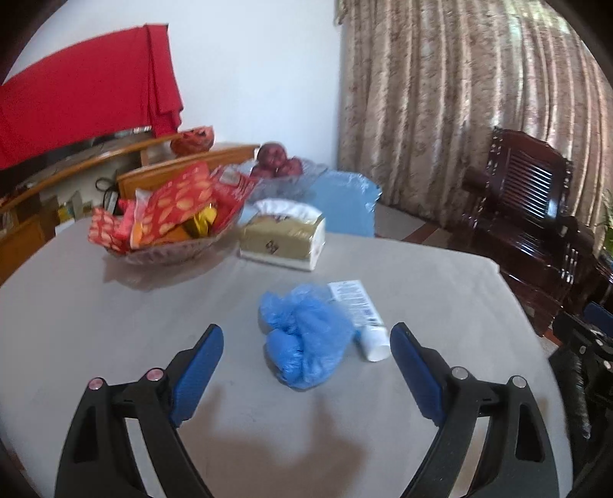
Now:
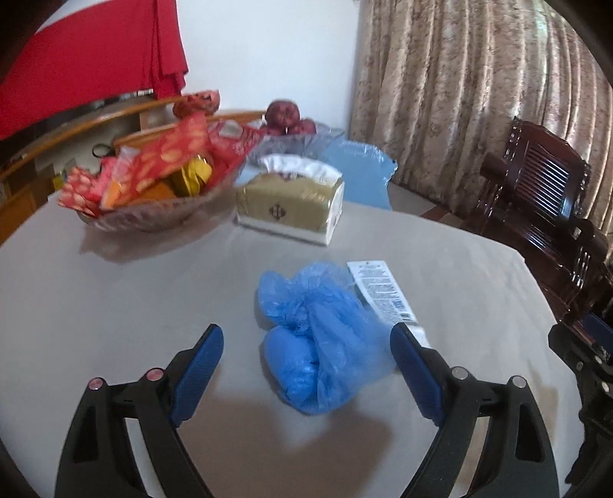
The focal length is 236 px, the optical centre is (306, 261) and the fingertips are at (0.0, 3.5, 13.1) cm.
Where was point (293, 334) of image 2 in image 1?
[286, 333]
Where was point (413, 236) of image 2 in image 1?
[386, 257]
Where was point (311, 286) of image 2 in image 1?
[298, 300]
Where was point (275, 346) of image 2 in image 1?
[273, 341]
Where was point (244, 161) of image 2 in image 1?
[243, 205]
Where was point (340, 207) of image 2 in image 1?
[322, 239]
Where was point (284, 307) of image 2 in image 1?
[280, 316]
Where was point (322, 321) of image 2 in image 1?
[306, 322]
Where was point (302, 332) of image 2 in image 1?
[292, 331]
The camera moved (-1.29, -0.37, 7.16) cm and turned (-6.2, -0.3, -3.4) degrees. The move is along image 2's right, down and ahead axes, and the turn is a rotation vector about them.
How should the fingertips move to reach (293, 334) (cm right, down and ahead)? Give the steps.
Match in image 1: (286, 333)
Lens distortion: small
With the camera's turn undone = (286, 333) rotated by (6.2, 0.3, 3.4) degrees = (284, 305)
Shift in y = 305 - 334 = -29 px
Pixels from centre = 305 - 261 = 44 px
Depth = (focal length × move down - pixels from centre × move ahead) / shift = (236 × (-0.37) - 44 × 7.16) / (-29) = (-87.32 - 315.04) / (-29) = -402.36 / (-29) = 13.9 cm
Right of the camera ≈ -0.8 cm
Down from the camera ≈ 4.5 cm
Offset = (right, down, depth) - fingertips = (-0.8, 4.5, 13.9) - (0.0, 3.5, 13.1) = (-0.8, 1.0, 0.8) cm
Between the fingers? maybe
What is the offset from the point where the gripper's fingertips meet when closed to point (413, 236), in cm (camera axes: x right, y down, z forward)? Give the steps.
Match in image 1: (386, 257)
Lens distortion: too large to triangulate
Depth ≈ 30.5 cm
Right of the camera ≈ 15.0 cm
Down from the camera ≈ -3.4 cm
Offset = (right, down, depth) - fingertips = (15.0, -3.4, 30.5) - (0.0, 3.5, 13.1) = (15.0, -6.9, 17.4) cm
Between the fingers? no
